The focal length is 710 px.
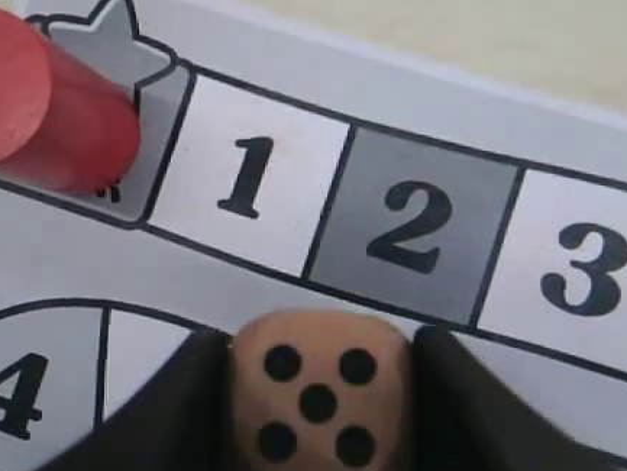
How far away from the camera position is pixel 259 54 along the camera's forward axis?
0.196 metres

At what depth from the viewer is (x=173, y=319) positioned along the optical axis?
0.195 m

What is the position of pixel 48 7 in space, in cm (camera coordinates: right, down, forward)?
(-7.6, -6.5, 20.2)

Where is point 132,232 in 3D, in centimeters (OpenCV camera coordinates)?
(-5.0, -0.1, 19.7)

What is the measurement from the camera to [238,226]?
0.639ft

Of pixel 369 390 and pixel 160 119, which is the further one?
pixel 160 119

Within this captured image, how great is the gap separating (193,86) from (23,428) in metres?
0.105

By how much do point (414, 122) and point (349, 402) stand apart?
10.3 cm

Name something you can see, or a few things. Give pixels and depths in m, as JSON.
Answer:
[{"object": "tan die", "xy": [319, 406], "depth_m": 0.109}]

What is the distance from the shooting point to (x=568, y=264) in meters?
0.187

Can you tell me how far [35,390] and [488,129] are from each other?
0.142m

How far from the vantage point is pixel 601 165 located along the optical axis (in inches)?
7.39

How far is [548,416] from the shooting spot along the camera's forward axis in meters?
0.185

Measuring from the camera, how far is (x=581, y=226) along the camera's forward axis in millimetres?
187

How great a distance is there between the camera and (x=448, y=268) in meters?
0.189

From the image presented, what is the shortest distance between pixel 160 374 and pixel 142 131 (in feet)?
0.377

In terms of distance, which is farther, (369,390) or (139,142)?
(139,142)
